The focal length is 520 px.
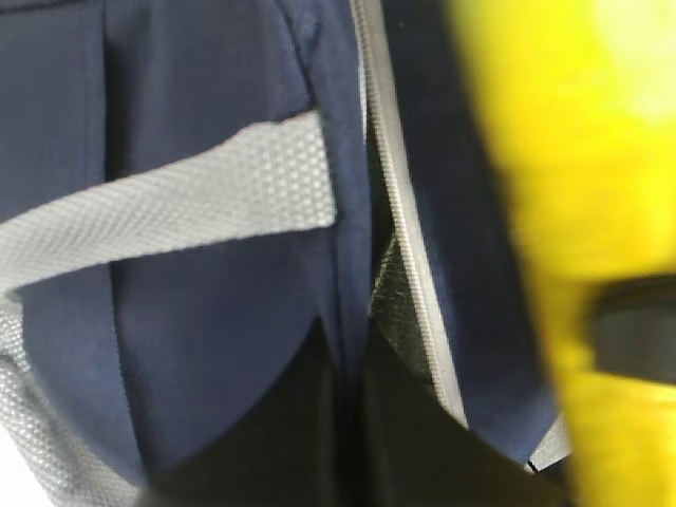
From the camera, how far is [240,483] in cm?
5.7

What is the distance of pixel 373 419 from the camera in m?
0.077

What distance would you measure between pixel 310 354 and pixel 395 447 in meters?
0.033

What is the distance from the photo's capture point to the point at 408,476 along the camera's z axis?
6.0cm

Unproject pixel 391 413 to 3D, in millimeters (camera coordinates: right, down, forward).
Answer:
(8, 27, 78)

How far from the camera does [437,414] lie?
3.11 inches

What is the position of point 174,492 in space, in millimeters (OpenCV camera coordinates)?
(-17, 27, 55)

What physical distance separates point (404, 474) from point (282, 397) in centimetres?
2.7

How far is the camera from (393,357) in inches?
3.84

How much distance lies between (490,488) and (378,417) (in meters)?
0.022

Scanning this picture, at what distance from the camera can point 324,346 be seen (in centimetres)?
10.1

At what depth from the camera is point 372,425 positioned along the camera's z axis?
2.98 inches

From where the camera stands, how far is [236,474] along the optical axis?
6.0 cm

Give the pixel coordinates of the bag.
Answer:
(212, 338)
